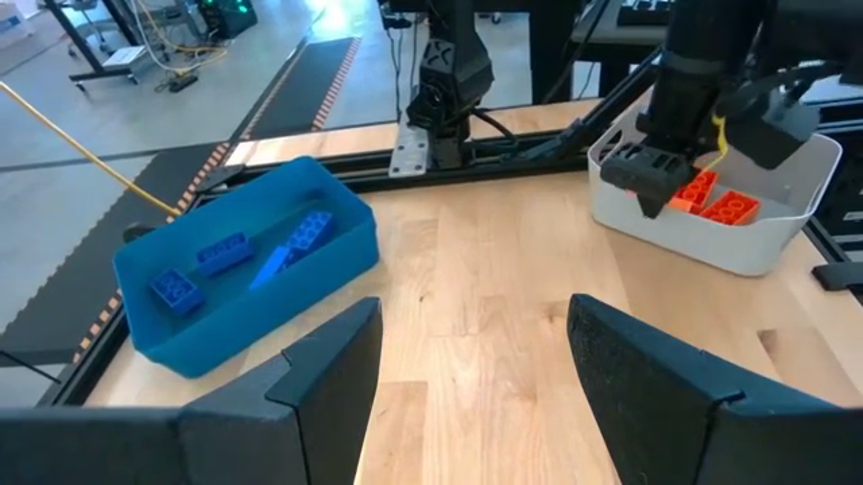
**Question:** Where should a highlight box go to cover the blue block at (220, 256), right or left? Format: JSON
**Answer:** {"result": "left"}

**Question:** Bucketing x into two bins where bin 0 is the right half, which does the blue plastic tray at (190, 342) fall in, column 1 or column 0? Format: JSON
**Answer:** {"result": "column 1"}

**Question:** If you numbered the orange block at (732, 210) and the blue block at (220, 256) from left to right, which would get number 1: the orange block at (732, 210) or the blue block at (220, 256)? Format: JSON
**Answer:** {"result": "the blue block"}

